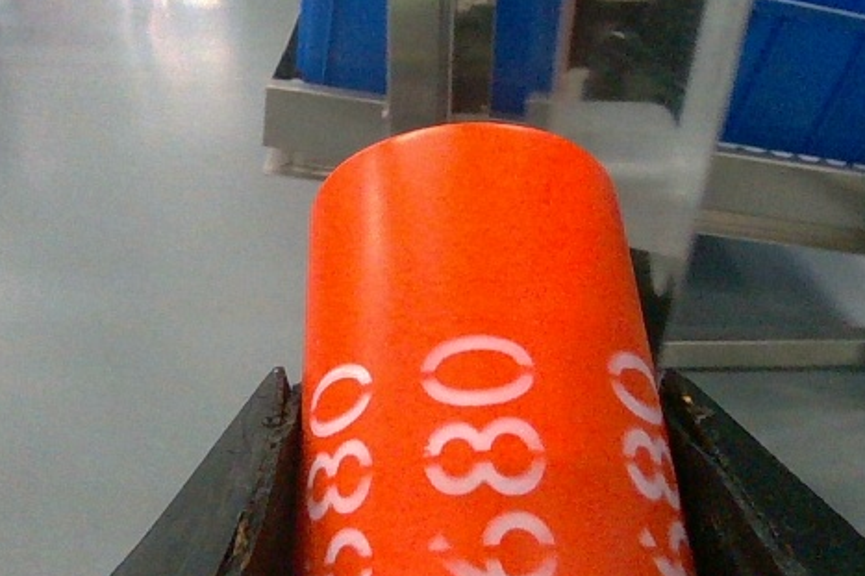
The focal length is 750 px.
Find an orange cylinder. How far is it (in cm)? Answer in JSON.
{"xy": [491, 513], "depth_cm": 6.9}
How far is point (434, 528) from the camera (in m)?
0.069
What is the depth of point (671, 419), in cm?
8.1
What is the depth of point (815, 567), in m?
0.064
